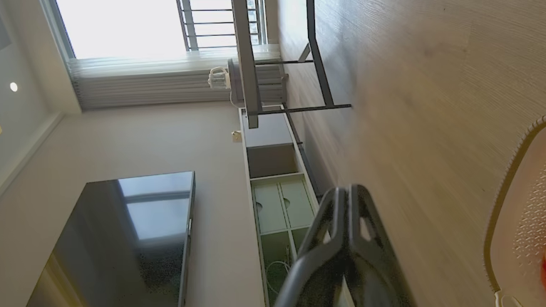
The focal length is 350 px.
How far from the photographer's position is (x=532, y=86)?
0.514 meters

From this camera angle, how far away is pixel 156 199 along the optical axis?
2.429 metres

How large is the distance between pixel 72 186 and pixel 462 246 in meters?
2.689

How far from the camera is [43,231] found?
2.382m

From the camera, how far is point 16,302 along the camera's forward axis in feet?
6.417

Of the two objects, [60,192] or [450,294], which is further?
[60,192]

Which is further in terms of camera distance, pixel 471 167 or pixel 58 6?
pixel 58 6

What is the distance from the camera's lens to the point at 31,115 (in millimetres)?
3391

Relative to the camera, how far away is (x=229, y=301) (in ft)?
6.097

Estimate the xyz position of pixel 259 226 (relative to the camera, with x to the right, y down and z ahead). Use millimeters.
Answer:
(-59, 358, 1792)

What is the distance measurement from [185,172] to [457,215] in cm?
227.0

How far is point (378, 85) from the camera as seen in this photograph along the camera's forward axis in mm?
1208

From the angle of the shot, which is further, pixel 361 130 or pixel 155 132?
pixel 155 132

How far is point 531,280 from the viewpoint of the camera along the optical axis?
0.439 meters

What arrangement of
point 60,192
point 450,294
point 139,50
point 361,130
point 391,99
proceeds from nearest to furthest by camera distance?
1. point 450,294
2. point 391,99
3. point 361,130
4. point 60,192
5. point 139,50

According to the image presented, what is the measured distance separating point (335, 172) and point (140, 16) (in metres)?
2.611

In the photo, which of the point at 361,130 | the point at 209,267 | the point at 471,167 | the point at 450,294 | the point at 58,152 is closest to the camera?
the point at 471,167

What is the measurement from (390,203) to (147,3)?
3.158 metres

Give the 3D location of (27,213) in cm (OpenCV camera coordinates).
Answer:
(-153.0, 37.5, 254.4)

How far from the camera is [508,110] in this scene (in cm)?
57.8

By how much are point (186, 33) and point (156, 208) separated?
1997 millimetres

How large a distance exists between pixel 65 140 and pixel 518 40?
3.498 metres

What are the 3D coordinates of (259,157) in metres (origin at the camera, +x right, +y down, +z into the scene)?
(-0.080, 0.022, 2.378)
